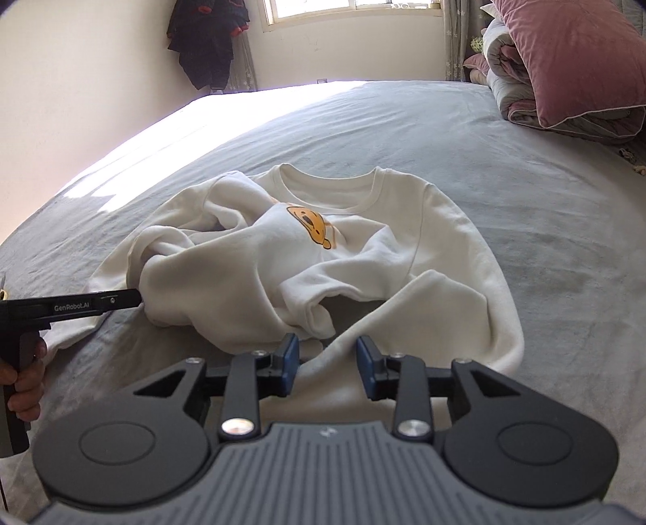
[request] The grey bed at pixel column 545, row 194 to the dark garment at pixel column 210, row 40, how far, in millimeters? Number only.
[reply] 2404
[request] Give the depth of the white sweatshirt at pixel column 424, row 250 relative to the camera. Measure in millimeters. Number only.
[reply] 249
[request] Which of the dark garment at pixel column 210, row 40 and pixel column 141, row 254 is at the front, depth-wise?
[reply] pixel column 141, row 254
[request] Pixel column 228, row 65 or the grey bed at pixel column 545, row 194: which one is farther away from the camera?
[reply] pixel column 228, row 65
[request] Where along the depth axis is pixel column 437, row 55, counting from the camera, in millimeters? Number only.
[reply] 1705
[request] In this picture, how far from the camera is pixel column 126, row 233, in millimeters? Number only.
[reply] 426
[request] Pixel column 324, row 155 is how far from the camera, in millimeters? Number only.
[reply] 519
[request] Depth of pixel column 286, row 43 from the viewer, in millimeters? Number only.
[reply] 1967
